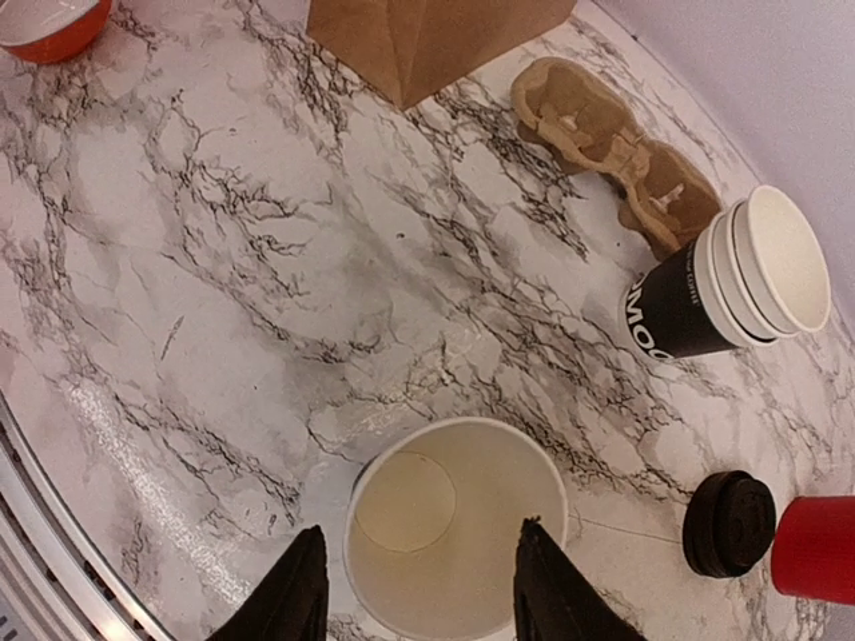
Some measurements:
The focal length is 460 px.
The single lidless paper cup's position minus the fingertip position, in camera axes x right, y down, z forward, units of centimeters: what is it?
(2.0, 7.1, 13.7)
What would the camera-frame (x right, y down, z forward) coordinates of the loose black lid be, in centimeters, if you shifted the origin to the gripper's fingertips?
(23.6, 10.4, 17.4)
